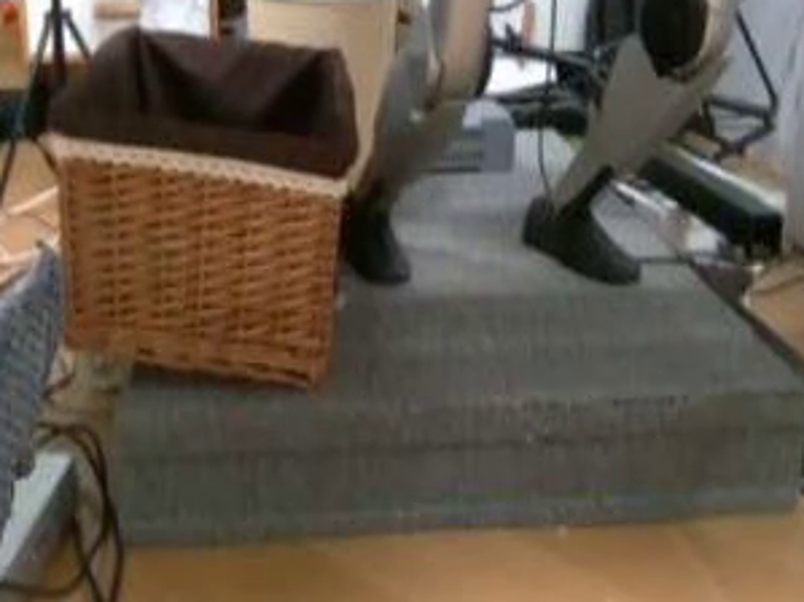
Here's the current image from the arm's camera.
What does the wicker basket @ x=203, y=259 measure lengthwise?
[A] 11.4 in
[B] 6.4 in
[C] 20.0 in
[A]

